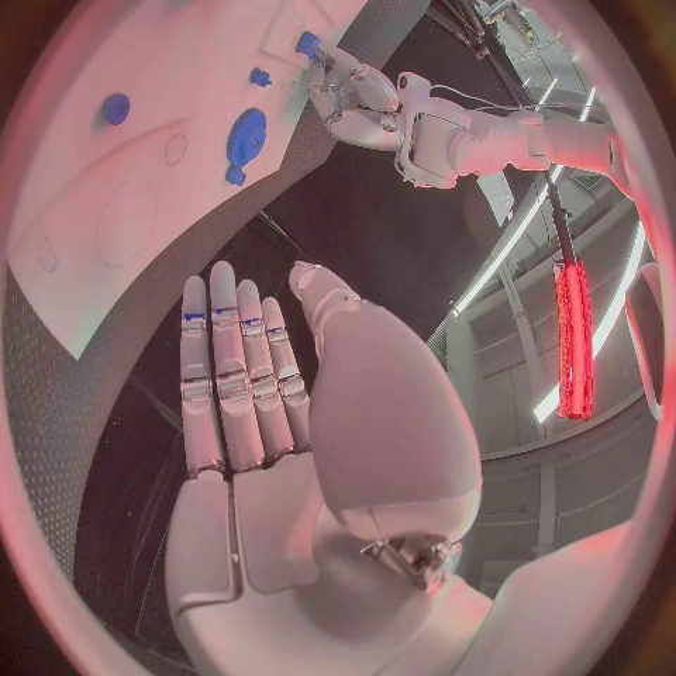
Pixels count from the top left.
Operator: For the log: distance between pixel x=235, y=202 and pixel x=299, y=249, in centimeters?
Robot: 81.2
Operator: For the log: distance between pixel x=357, y=183 and pixel x=334, y=264, in centimeters?
Robot: 37.7
Operator: For the log: distance between pixel x=396, y=199 and pixel x=254, y=259, in centimeters?
Robot: 77.0
Operator: How far off is pixel x=235, y=202 from whoever took this picture, in centimeters?
Robot: 25.5
Operator: Estimate how far from the lens pixel x=396, y=199 is. (Unit: centimeters)
Robot: 85.1
